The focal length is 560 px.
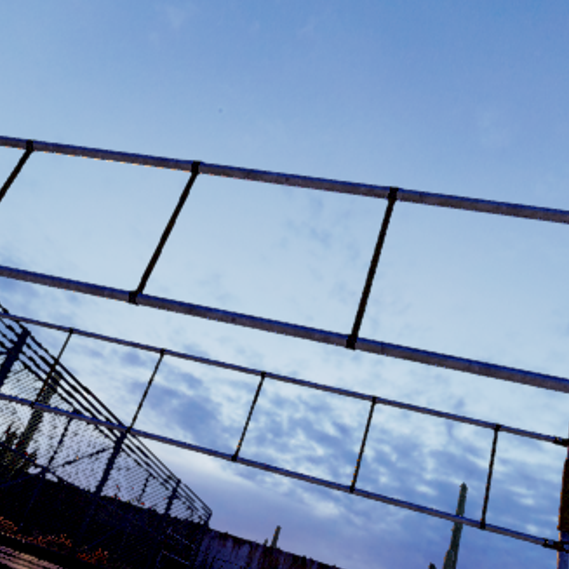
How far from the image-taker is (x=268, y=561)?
1811 centimetres

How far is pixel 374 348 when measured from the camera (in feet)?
4.52

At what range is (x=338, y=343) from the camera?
1405 millimetres

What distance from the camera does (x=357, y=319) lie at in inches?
56.6

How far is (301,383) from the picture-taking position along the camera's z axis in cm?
297

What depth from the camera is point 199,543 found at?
16948 mm

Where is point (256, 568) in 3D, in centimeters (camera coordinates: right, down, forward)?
(-98, 992, 1801)

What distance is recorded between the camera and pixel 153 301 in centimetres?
153

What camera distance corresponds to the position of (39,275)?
163 cm

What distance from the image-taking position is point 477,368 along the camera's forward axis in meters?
1.32
